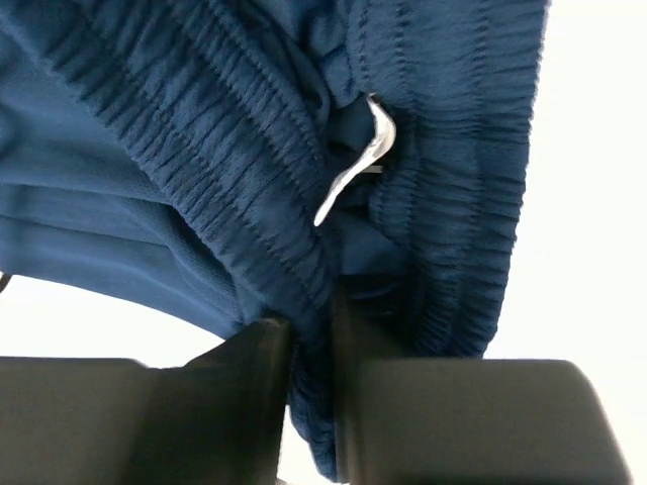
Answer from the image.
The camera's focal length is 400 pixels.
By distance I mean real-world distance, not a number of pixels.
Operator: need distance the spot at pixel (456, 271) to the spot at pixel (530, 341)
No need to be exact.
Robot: 9 centimetres
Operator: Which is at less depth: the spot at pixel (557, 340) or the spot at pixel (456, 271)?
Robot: The spot at pixel (456, 271)
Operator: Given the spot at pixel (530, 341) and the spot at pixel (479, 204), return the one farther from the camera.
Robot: The spot at pixel (530, 341)
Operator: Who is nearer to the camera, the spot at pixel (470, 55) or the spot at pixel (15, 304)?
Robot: The spot at pixel (470, 55)
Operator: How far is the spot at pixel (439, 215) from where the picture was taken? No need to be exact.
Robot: 11 centimetres
